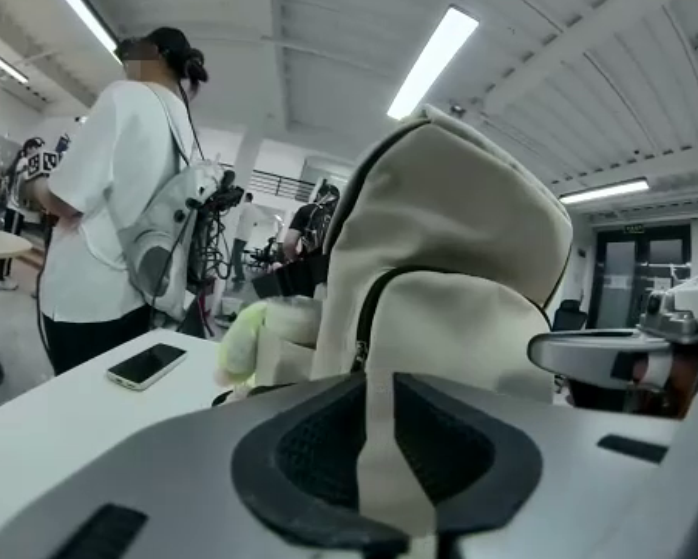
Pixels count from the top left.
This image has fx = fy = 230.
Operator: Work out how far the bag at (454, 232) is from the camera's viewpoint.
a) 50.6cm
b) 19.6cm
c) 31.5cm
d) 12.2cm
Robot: b) 19.6cm
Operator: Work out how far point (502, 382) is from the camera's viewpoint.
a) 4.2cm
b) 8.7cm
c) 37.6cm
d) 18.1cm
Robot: d) 18.1cm
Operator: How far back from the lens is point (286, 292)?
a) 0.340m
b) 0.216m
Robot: b) 0.216m
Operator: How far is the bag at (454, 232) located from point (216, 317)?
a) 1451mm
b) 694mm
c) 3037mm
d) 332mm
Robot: c) 3037mm
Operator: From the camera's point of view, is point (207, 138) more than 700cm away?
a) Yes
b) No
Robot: b) No
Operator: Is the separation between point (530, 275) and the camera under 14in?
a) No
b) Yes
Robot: b) Yes
